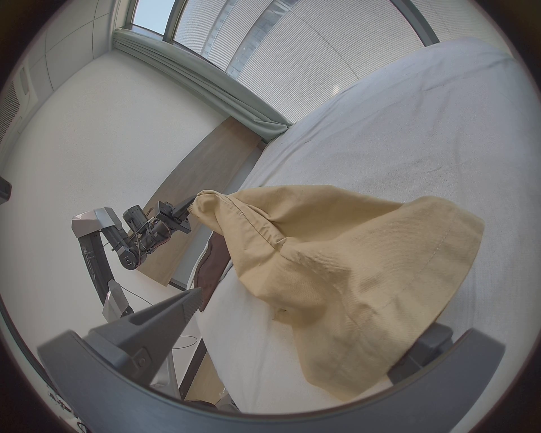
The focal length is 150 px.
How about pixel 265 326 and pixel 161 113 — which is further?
pixel 161 113

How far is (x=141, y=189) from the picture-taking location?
0.81 metres

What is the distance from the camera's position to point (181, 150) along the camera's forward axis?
998mm

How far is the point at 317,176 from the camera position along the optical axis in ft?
1.20

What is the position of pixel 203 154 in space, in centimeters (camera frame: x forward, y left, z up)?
(104.3, 52.4, 49.4)

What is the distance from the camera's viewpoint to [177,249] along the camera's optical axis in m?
0.84

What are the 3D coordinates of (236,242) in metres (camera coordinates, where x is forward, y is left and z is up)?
(0.216, 0.050, -0.038)

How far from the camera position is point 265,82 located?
935 millimetres

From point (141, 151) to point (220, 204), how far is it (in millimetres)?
1143

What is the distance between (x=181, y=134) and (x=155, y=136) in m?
0.21

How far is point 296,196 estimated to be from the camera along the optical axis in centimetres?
18.8

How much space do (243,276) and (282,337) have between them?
118 mm

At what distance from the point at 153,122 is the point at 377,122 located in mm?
1477

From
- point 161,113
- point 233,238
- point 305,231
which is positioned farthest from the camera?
point 161,113

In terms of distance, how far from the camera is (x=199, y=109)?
1110mm

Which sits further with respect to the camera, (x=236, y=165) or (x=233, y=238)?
(x=236, y=165)

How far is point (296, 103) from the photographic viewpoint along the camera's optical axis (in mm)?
1031

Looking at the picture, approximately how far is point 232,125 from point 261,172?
761 mm

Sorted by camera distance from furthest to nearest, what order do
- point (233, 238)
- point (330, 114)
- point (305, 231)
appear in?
point (330, 114) > point (233, 238) > point (305, 231)

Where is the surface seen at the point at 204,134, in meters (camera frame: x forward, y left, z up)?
(1.116, 0.575, 0.725)

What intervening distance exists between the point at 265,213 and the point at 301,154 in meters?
0.43

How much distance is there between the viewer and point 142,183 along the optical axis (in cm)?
81.6
